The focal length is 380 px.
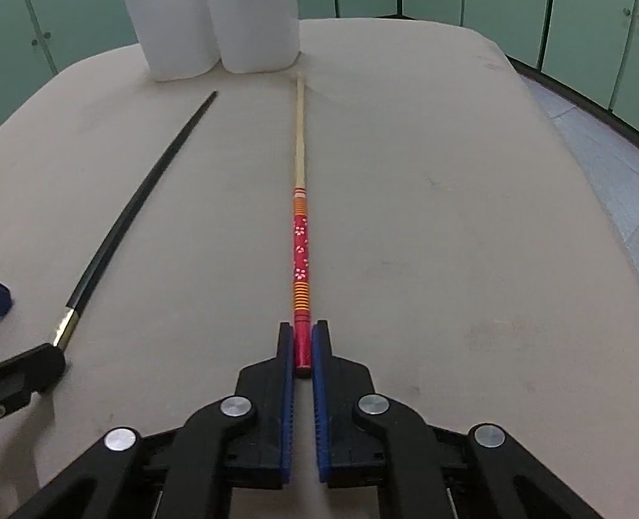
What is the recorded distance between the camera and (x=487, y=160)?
18.3cm

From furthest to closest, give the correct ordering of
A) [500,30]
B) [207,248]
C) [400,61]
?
[500,30] → [400,61] → [207,248]

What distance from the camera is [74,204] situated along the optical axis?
191 mm

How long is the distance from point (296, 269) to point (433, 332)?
56 millimetres

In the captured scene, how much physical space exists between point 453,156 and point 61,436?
0.224m

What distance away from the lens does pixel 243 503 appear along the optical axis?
94 millimetres

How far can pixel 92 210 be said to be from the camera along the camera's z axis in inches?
7.30

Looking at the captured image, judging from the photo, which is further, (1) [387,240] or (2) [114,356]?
(1) [387,240]

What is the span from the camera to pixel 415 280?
14.1cm

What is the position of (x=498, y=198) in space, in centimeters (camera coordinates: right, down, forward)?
(8.7, -2.8, 16.5)

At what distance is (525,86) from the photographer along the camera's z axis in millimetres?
241

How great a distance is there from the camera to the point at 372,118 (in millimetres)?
217

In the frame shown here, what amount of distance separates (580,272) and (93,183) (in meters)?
0.270

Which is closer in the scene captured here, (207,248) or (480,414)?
(480,414)

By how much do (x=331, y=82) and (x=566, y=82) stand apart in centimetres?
146.5

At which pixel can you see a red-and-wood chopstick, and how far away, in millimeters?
(299, 210), 165 millimeters

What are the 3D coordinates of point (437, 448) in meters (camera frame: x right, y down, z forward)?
(0.024, 0.037, 0.065)

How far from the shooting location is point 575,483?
0.083 meters
